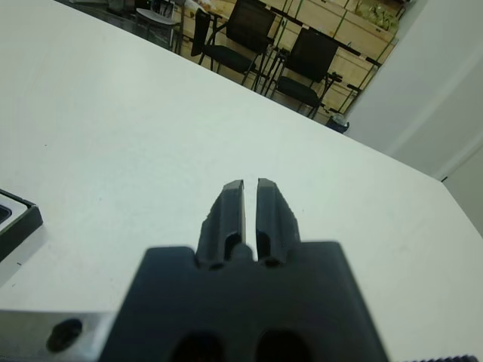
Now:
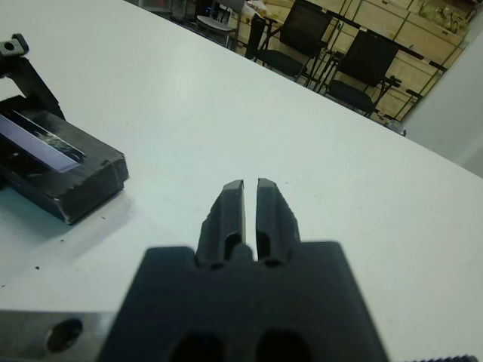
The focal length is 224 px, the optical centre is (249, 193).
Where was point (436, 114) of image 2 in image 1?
[373, 106]
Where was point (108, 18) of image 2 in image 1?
[32, 20]
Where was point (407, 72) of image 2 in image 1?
[346, 67]
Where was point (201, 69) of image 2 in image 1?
[140, 73]
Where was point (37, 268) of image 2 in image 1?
out of view
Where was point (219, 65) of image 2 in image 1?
[161, 68]
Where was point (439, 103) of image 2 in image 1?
[375, 96]
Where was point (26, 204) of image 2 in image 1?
out of view
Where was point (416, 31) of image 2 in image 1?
[353, 29]
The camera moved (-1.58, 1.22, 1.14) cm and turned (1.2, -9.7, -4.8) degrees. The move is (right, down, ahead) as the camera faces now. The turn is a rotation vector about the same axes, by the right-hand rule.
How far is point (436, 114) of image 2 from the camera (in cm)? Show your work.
Same point in image 1: (373, 106)
Lens distortion: small
Corrected for the turn = (373, 106) rotated by (-1.2, 9.7, 4.8) degrees = (435, 115)
Parallax in x = 435 - 436 = -1 px, too small to triangulate
Depth by eye ≈ 206.5 cm
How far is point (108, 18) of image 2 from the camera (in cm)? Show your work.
Same point in image 1: (32, 20)
Lens distortion: too large to triangulate
Depth by eye ≈ 43.0 cm
